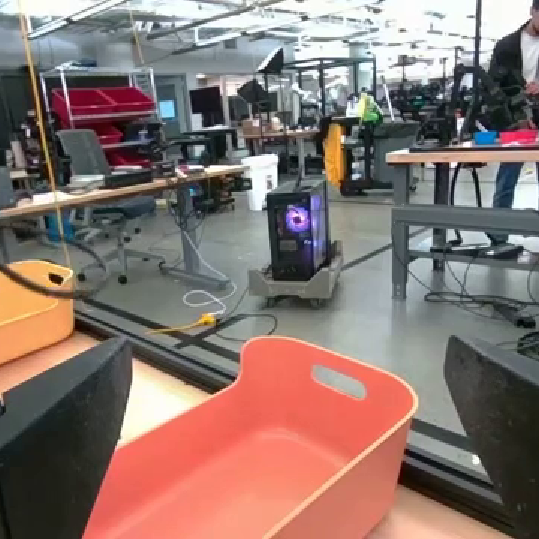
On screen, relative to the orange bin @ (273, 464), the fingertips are higher.
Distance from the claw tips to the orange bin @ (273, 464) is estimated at 27 cm.
